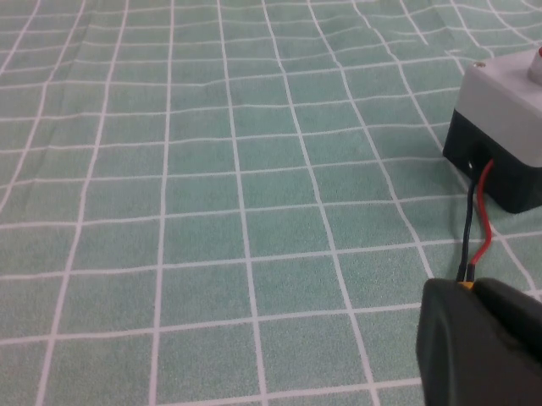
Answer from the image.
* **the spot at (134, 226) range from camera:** 313mm.
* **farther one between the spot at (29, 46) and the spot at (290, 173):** The spot at (29, 46).
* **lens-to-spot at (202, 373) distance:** 238mm.
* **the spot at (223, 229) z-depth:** 308mm.
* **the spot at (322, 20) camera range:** 525mm.
